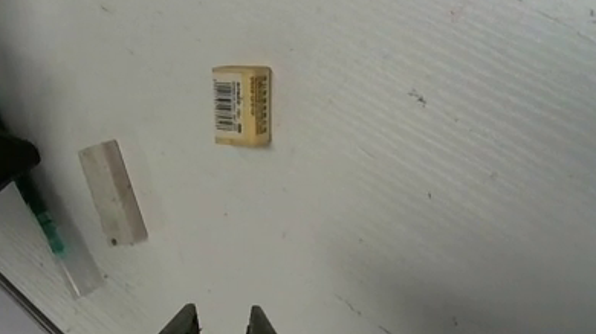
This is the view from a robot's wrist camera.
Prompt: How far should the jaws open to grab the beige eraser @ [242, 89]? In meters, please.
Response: That'd be about 0.024 m.

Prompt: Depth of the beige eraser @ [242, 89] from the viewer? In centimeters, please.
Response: I'd estimate 24.6 cm.

